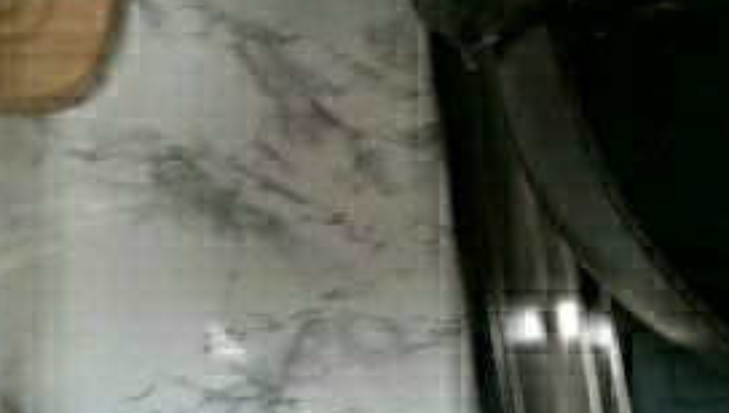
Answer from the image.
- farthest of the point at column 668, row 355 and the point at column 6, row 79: point at column 668, row 355
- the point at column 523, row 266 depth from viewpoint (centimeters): 24
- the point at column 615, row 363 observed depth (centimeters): 23
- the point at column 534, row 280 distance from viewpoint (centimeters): 24
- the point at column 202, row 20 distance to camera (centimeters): 26
